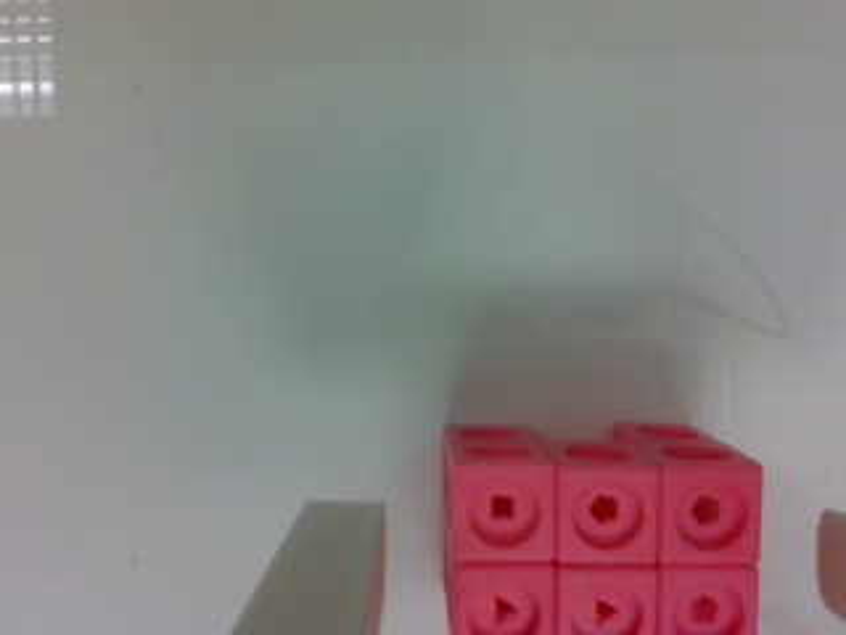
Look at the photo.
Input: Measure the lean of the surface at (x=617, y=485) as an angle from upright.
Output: 72 deg
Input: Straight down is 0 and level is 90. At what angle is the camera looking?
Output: 3 deg
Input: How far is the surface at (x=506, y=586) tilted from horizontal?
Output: 5 deg
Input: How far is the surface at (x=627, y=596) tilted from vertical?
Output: 74 deg
